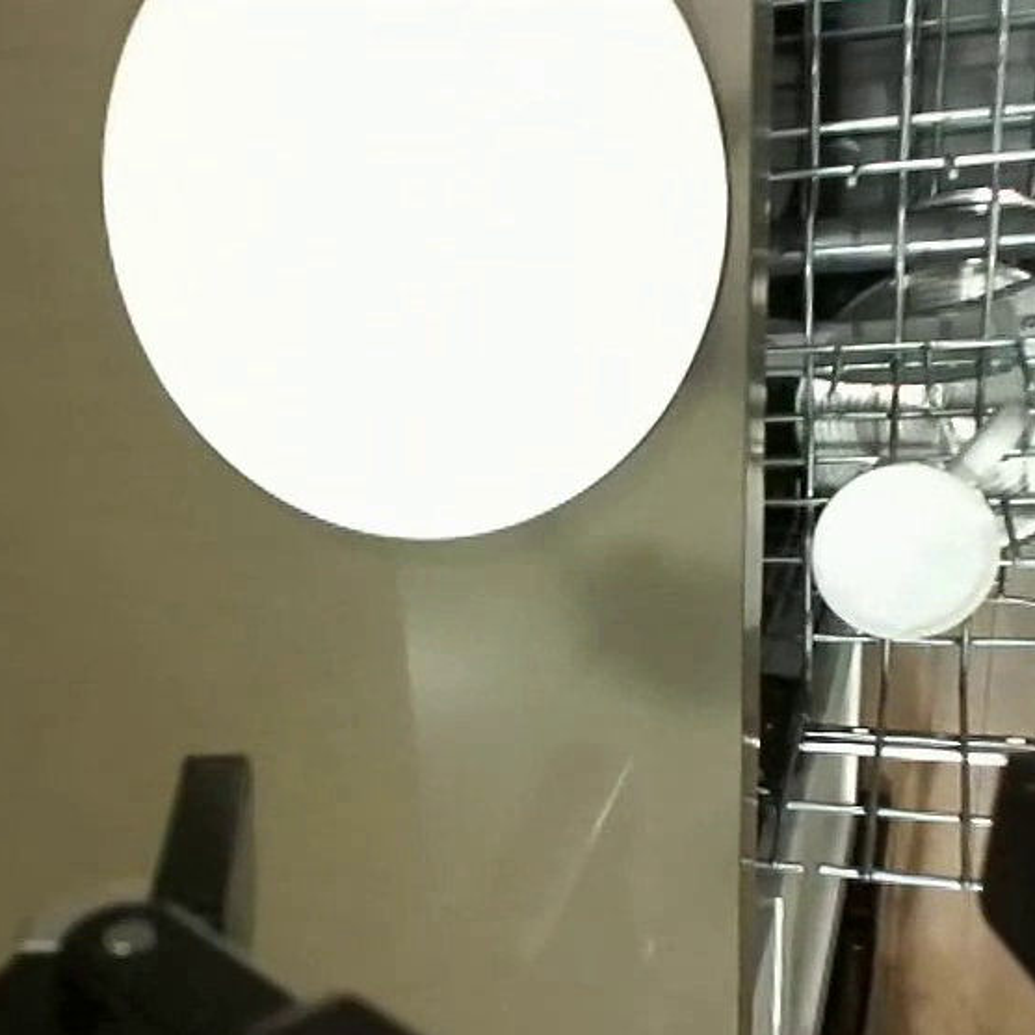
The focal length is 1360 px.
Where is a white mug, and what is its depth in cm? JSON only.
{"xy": [903, 552], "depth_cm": 62.1}
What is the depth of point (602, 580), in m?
0.45
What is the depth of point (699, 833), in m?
0.47
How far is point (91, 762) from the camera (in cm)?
56.6
